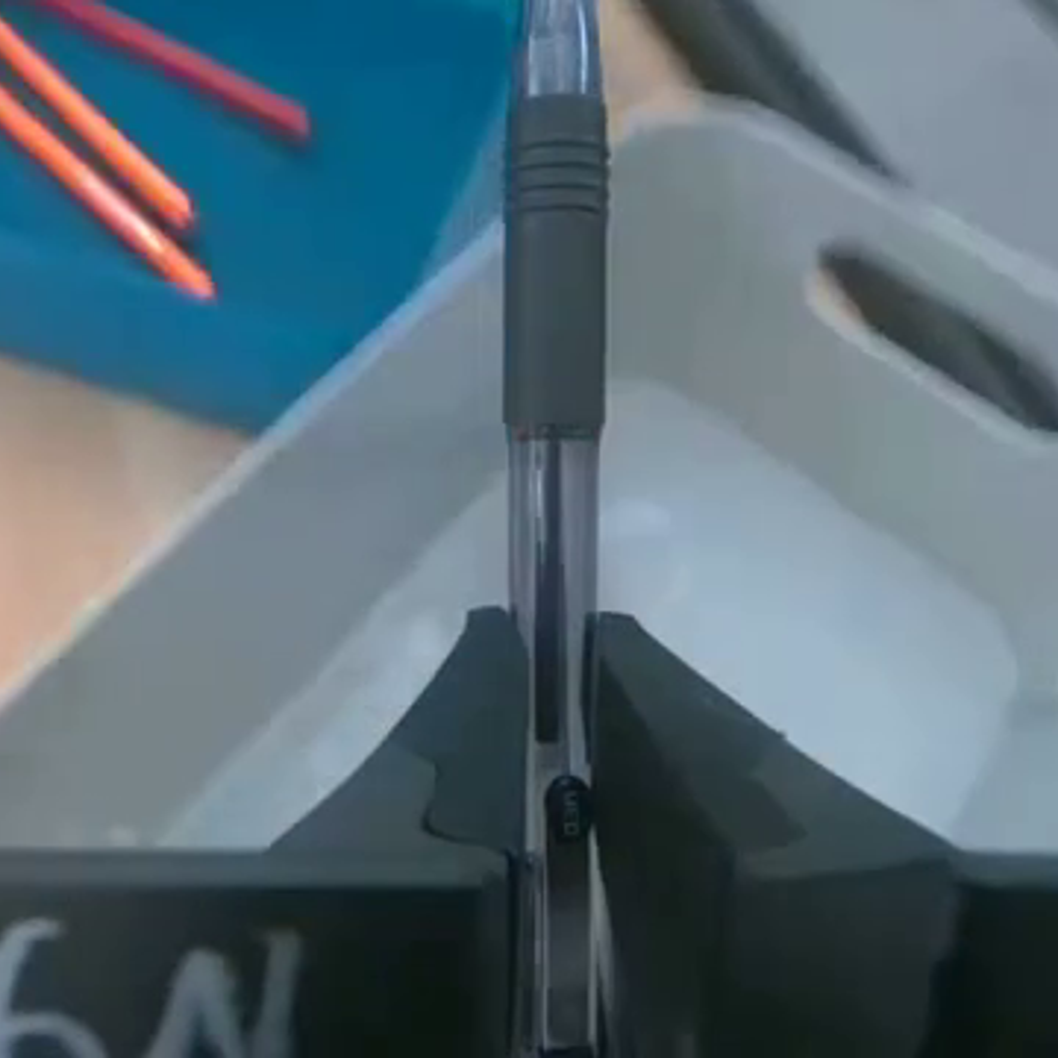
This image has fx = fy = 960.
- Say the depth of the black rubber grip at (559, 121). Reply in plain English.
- Roughly 9.4cm from the viewpoint.
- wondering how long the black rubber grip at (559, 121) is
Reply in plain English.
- Looks like 3.3cm.
